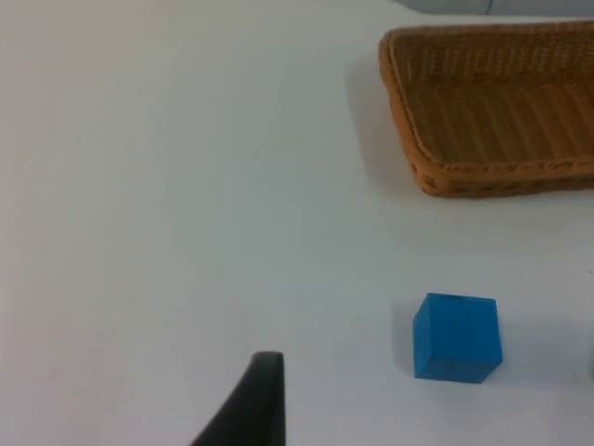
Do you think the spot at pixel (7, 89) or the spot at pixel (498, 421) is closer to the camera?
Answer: The spot at pixel (498, 421)
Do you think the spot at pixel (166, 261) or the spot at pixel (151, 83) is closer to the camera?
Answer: The spot at pixel (166, 261)
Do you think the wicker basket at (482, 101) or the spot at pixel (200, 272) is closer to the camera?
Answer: The spot at pixel (200, 272)
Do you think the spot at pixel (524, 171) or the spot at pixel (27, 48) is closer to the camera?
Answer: The spot at pixel (524, 171)
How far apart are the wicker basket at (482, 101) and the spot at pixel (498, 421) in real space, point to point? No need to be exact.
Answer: About 32 centimeters
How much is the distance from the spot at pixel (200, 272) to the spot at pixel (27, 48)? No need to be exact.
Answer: About 34 centimeters
